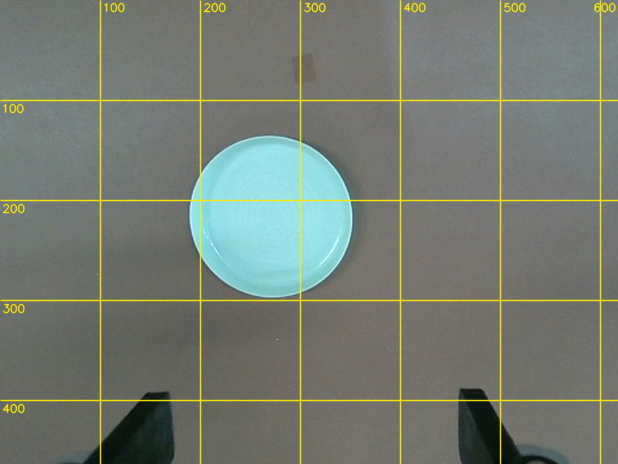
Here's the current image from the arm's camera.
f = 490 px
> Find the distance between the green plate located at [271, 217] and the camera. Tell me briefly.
It's about 56.9cm away.
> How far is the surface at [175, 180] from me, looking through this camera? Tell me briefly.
Depth: 57.4cm.
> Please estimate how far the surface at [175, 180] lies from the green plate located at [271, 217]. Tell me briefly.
Somewhere around 11.8cm.
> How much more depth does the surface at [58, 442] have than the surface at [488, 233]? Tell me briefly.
9.2cm.
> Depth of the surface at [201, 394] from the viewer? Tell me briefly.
Maybe 61.5cm.
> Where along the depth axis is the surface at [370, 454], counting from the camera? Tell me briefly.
About 60.9cm from the camera.
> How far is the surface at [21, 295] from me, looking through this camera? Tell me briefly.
It's 61.3cm away.
